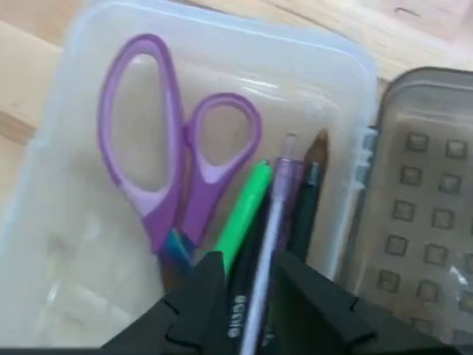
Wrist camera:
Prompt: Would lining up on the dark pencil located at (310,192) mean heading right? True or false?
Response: true

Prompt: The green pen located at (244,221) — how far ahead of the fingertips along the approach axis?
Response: ~6.4 centimeters

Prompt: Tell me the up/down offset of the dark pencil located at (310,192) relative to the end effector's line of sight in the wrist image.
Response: up by 0.1 centimeters

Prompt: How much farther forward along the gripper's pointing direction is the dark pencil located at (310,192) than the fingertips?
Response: ~7.2 centimeters

